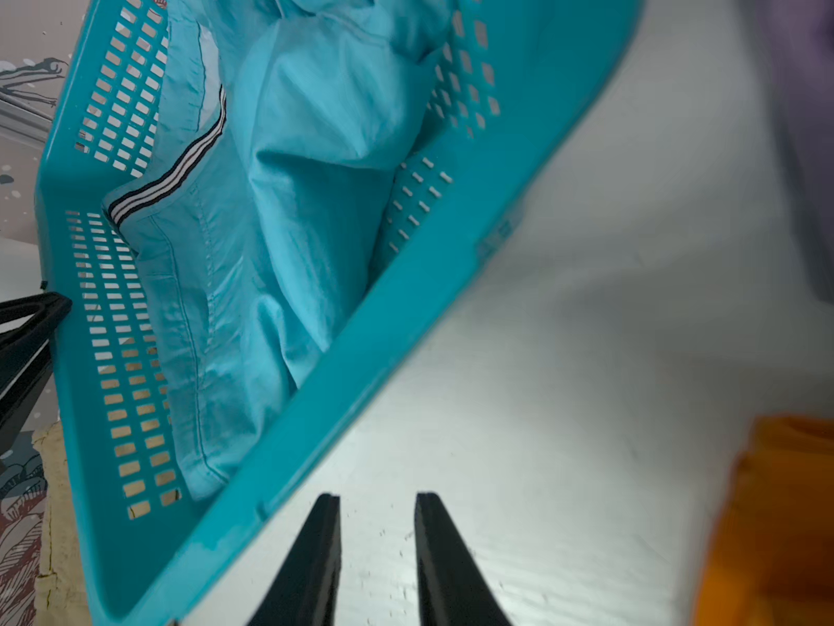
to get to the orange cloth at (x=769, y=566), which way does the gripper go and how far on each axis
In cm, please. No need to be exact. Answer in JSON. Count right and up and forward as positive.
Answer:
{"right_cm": 12, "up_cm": -2, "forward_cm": 0}
